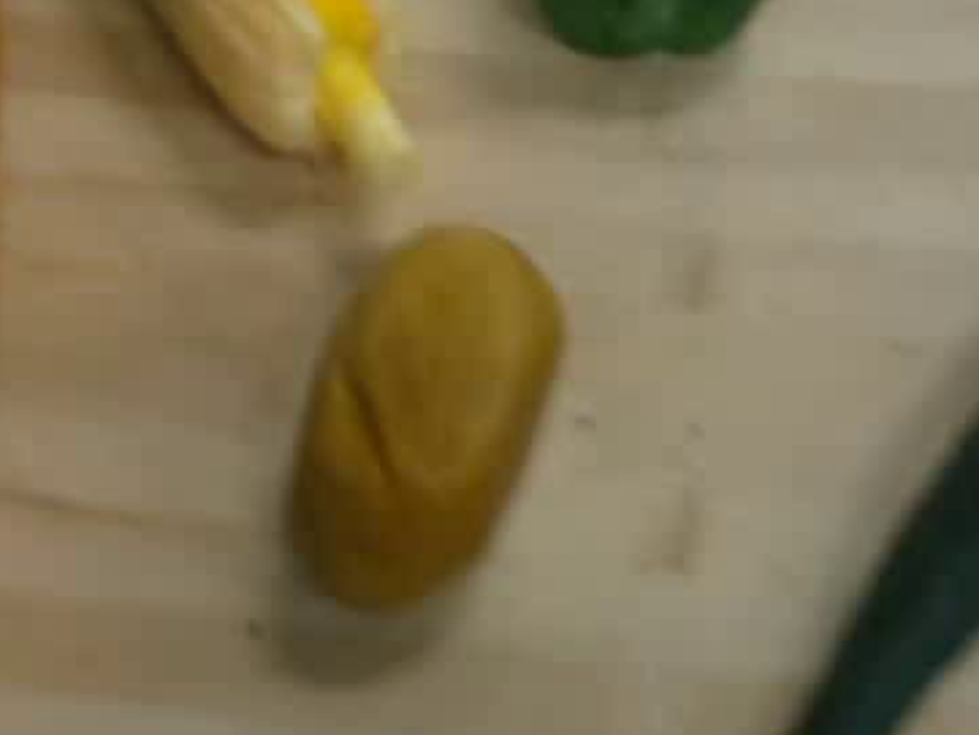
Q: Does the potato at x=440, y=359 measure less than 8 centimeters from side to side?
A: Yes
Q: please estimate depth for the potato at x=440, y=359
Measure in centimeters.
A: 35.8 centimeters
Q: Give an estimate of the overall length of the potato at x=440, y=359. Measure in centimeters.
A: 8.9 centimeters
